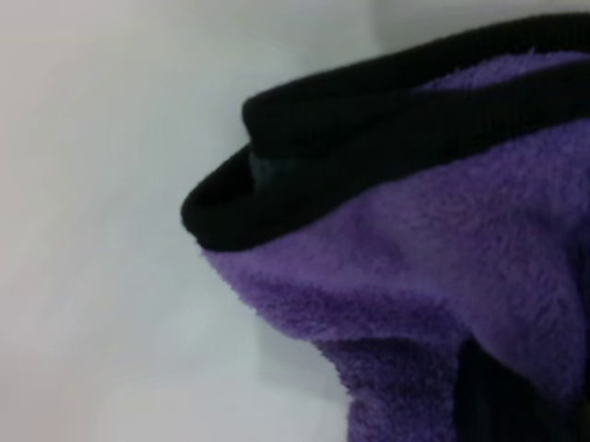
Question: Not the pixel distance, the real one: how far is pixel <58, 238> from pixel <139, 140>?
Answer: A string stretched from pixel <58, 238> to pixel <139, 140> would measure 3.6 centimeters.

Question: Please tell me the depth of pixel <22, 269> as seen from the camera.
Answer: Pixel <22, 269> has a depth from the camera of 14.8 centimeters.

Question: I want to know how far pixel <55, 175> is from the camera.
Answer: The distance between the lens and pixel <55, 175> is 13.8 centimeters.

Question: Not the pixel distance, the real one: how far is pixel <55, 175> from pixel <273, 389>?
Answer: The estimated distance from pixel <273, 389> to pixel <55, 175> is 7.5 centimeters.

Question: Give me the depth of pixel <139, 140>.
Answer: Pixel <139, 140> is at a depth of 13.0 centimeters.

